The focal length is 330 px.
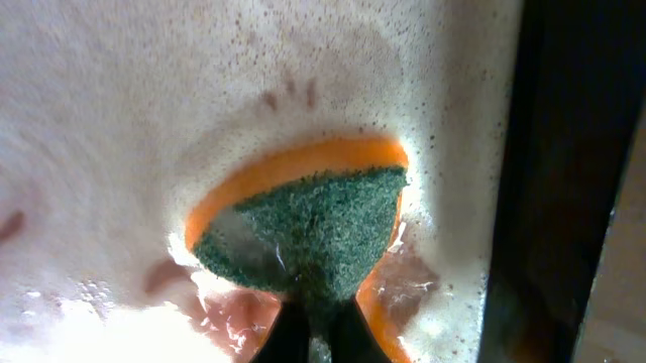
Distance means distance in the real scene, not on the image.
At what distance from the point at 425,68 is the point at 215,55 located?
0.050 meters

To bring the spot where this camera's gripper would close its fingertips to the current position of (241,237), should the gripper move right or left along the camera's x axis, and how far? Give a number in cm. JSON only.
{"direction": "left", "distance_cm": 2.0}

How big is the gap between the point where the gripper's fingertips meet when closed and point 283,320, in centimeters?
2.7

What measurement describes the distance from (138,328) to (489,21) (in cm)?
12.4

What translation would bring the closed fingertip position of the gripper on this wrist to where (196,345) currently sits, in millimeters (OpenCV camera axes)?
(-37, 15, 2)

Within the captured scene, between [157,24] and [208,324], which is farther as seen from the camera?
[208,324]

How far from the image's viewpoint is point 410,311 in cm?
10.4

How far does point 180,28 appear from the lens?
0.072 meters

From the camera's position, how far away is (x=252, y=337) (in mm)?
98

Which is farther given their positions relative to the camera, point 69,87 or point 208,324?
point 208,324

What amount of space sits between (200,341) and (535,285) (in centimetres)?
9.4

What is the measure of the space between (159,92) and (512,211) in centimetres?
9.4

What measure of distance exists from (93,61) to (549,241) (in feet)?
0.373

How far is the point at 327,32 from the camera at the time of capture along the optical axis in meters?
0.075

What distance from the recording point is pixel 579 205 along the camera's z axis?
6.9 cm

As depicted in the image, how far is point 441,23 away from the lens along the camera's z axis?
7.8cm

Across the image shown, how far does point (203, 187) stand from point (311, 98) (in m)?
0.035

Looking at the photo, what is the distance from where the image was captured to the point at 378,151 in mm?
83

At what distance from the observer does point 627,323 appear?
5.02 inches

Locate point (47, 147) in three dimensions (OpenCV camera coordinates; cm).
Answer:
(-6.6, -0.8, 7.7)

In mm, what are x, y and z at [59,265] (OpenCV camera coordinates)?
(-70, 22, 86)

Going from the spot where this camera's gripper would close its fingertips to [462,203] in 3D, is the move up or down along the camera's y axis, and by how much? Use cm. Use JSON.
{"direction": "up", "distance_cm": 2.8}

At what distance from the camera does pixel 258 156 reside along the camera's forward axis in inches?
3.19

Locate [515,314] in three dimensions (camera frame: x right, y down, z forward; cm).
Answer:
(5.3, 3.7, 9.1)
